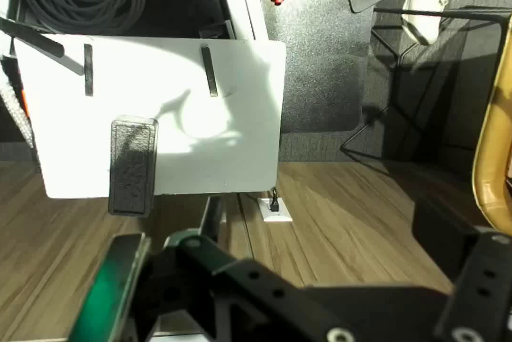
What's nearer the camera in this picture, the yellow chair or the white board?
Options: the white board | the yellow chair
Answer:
the white board
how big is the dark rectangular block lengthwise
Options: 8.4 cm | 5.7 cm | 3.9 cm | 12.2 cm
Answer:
12.2 cm
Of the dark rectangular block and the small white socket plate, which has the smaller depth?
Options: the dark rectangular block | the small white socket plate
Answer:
the dark rectangular block
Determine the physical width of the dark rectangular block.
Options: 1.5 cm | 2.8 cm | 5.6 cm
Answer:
5.6 cm
